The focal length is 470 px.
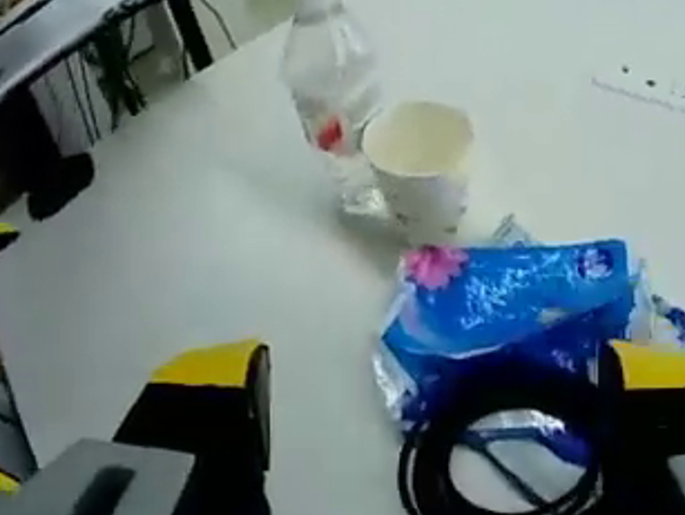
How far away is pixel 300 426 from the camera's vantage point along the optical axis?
26.4 cm

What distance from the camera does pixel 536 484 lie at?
0.197 meters

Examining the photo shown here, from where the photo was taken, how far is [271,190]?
1.307 feet

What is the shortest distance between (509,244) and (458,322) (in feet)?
0.208

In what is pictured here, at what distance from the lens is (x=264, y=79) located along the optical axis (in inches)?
20.87

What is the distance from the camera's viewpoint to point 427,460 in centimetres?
22.1

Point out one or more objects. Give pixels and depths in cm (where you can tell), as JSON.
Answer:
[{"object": "cable coil", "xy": [500, 460]}, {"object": "packet", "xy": [516, 293], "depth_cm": 24.1}]

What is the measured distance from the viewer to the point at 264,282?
33.8 centimetres

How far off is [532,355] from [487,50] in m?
0.373

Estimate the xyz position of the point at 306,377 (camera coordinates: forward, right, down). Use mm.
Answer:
(283, -23, 74)

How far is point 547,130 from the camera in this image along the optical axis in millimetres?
356

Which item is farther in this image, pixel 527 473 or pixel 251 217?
pixel 251 217

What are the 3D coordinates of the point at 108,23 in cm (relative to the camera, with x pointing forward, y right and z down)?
(43.7, -27.8, -23.9)

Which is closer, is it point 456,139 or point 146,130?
point 456,139

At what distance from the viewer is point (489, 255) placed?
25.6 centimetres

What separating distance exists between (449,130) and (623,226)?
14.0 cm

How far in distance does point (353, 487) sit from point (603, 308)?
0.157 m
